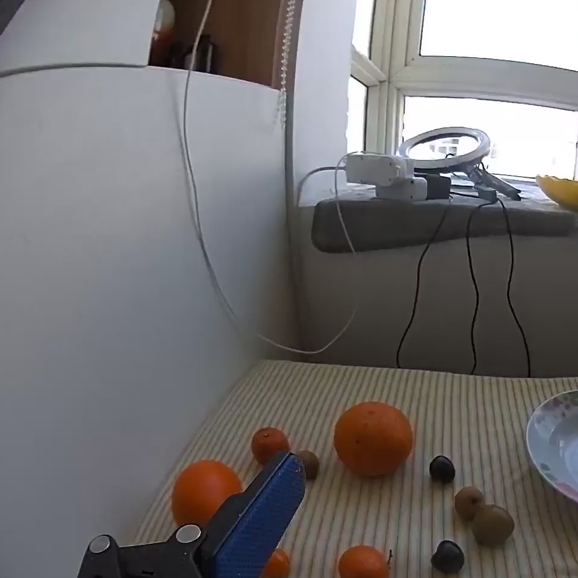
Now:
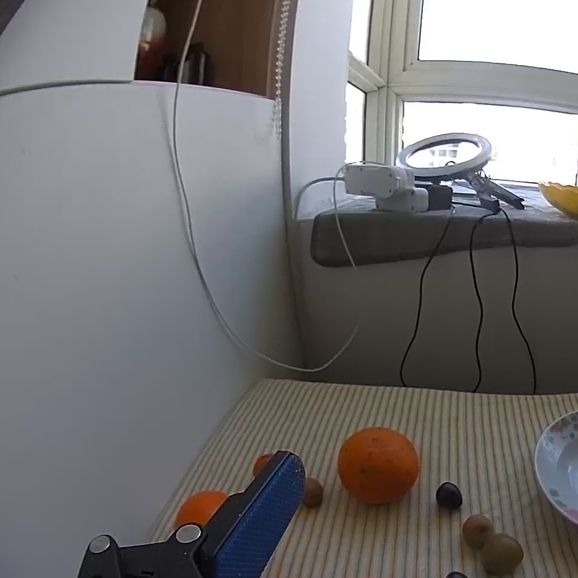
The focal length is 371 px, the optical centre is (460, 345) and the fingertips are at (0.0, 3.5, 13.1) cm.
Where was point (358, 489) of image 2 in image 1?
[353, 460]
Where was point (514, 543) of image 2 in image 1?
[505, 514]
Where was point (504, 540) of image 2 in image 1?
[495, 511]
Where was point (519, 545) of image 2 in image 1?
[510, 516]
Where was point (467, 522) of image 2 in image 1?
[460, 493]
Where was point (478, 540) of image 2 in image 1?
[470, 511]
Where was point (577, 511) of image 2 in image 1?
[567, 485]
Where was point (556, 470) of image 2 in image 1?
[547, 445]
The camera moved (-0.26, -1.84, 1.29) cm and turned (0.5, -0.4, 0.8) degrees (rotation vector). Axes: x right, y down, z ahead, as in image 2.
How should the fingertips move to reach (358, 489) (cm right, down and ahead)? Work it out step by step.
Match in image 1: (353, 460)
Lens distortion: too large to triangulate
Depth by eye ≈ 28.7 cm
Right of the camera ≈ -8.6 cm
Down from the camera ≈ 12.1 cm
From the fingertips = (right, down, depth) - fingertips = (-8.6, 12.1, 28.7) - (0.0, 3.5, 13.1) = (-8.6, 8.6, 15.6) cm
Would the fingertips close on that exact spot? no
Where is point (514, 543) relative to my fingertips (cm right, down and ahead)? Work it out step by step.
Match in image 1: (505, 514)
Lens distortion: too large to triangulate
Depth by eye ≈ 24.8 cm
Right of the camera ≈ 4.0 cm
Down from the camera ≈ 14.9 cm
From the fingertips = (right, down, depth) - fingertips = (4.0, 14.9, 24.8) - (0.0, 3.5, 13.1) = (4.0, 11.4, 11.7) cm
Would the fingertips close on that exact spot? no
